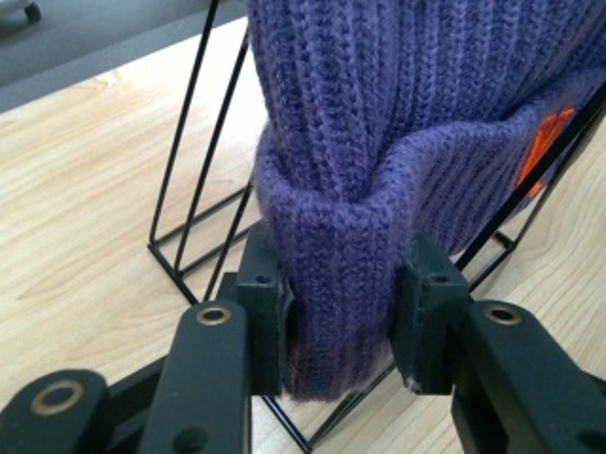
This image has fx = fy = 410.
camera range to the spot at pixel x=542, y=118 (metres): 0.092
the folded brim at x=336, y=284 camera depth (metres): 0.077
d_depth(the spot at pixel x=266, y=430, the spot at pixel x=389, y=349) (metres): 0.121
camera-to-spot at pixel x=485, y=426 distance (metres): 0.066
sensor-to-spot at pixel x=103, y=178 distance (metres): 0.304
3D distance between the spot at pixel x=542, y=118 and the folded brim at x=336, y=284 (metres): 0.061
camera depth of the spot at pixel x=300, y=190 (metres): 0.073
measured distance the spot at pixel x=300, y=190 to the spot at pixel x=103, y=178 (metres): 0.277
